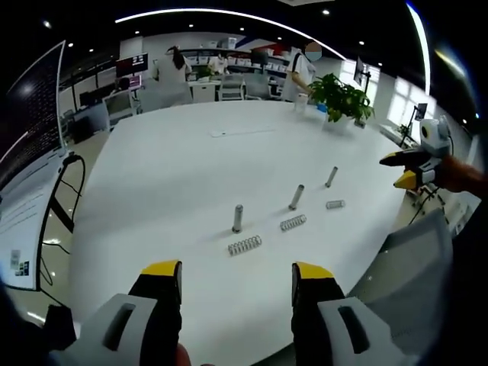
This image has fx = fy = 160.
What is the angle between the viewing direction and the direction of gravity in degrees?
51
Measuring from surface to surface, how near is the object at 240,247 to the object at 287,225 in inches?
2
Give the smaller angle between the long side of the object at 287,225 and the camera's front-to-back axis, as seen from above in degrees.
62
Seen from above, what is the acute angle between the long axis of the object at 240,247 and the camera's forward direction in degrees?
58
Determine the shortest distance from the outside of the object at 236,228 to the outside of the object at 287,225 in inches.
3
